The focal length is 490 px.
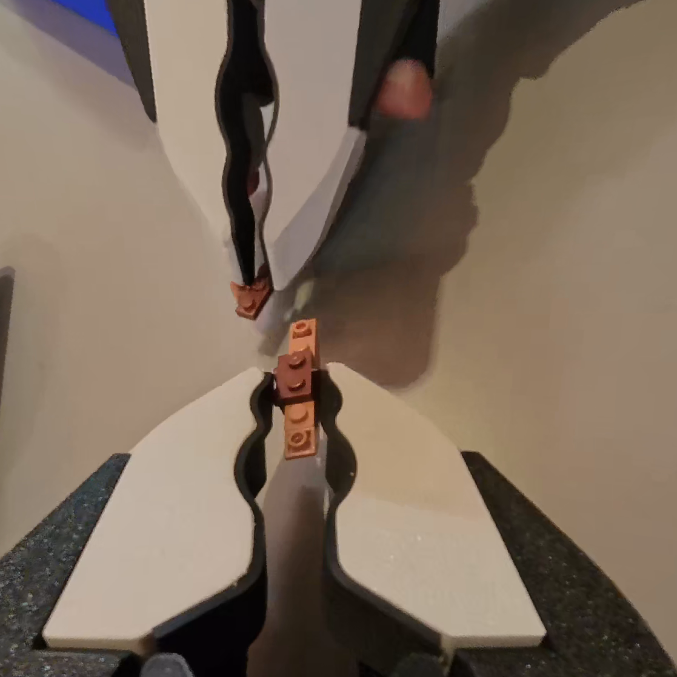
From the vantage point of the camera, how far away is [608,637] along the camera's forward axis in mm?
61

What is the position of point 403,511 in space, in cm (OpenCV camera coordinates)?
(1.1, 3.0, 7.9)

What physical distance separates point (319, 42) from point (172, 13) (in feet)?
0.145

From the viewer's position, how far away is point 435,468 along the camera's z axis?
0.296 ft

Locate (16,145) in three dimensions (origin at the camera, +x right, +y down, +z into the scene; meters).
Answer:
(-0.196, -0.113, 0.299)

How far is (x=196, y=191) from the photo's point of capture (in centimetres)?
16.1

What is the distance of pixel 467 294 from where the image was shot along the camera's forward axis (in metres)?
0.183

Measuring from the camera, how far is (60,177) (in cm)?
27.3

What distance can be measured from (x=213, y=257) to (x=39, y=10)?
12.33 inches

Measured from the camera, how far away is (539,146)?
0.697 feet

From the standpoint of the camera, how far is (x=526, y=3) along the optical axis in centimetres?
26.1

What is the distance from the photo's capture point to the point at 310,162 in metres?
0.150

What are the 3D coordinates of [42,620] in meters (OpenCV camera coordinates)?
(-0.040, 0.038, 0.057)

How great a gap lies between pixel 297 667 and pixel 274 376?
0.274 ft

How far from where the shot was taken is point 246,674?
127 mm

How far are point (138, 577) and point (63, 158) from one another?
285mm

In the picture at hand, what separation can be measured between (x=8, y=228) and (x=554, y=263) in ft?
0.874
